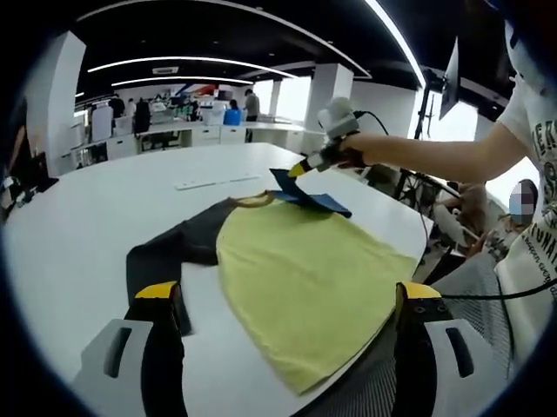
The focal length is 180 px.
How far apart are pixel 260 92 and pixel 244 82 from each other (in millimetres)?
854

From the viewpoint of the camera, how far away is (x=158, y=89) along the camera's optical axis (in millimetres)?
4342

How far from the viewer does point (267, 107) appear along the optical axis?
618.3 centimetres

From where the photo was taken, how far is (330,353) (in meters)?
0.17

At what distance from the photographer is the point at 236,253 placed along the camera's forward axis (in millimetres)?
304

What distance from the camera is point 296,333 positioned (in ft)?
0.63

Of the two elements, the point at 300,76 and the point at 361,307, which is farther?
the point at 300,76

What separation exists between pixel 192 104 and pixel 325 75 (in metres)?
3.96

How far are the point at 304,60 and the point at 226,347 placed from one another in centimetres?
600.4

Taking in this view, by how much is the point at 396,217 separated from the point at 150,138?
139.04 inches

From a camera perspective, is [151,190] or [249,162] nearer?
[151,190]

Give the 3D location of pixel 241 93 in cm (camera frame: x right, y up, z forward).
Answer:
(-175.7, 443.3, 607.6)

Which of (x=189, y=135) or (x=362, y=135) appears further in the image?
(x=189, y=135)

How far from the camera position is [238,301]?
0.733 ft

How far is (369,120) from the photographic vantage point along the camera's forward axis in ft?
14.73

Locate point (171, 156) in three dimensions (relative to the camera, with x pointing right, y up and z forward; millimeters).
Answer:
(-576, 250, 767)

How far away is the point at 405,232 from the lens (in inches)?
18.18

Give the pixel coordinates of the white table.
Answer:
[78,226]

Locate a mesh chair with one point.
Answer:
[487,287]
